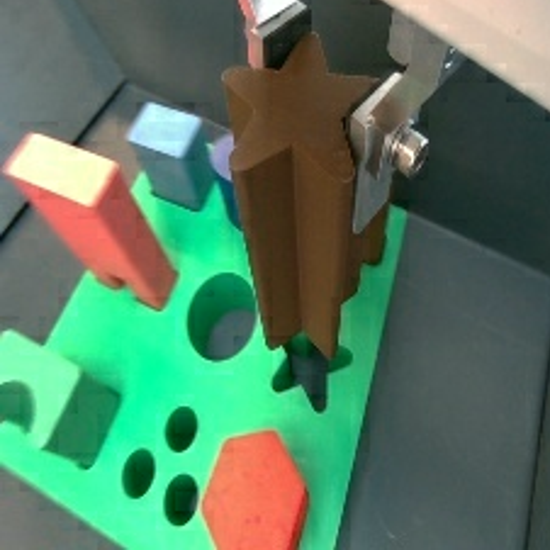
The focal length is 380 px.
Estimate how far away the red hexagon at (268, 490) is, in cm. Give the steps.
Actual size ≈ 4.7 cm
Edges: (208, 490), (305, 490)
Size in the image = 305 − 208 = 97 px
Depth = focal length × actual size / size in the image = 380 × 4.7 / 97 = 18.4 cm
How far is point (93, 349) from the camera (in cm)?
27.2
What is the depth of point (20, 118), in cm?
39.7
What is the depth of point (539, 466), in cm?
26.5
